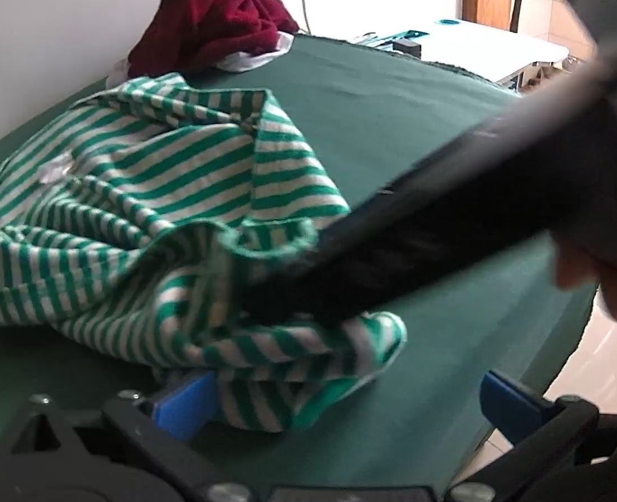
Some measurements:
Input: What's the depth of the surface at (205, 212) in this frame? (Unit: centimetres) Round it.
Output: About 27 cm from the camera.
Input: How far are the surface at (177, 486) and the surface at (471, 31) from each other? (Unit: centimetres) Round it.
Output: approx 132 cm
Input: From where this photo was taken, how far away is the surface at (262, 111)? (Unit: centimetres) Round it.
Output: The depth is 31 cm.
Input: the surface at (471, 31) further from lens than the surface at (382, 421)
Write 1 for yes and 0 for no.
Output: 1
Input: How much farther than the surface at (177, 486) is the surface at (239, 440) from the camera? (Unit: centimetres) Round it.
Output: About 10 cm further away.
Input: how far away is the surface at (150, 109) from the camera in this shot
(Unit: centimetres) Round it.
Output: Maybe 31 cm.
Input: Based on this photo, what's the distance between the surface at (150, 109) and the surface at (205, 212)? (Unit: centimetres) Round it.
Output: ~12 cm
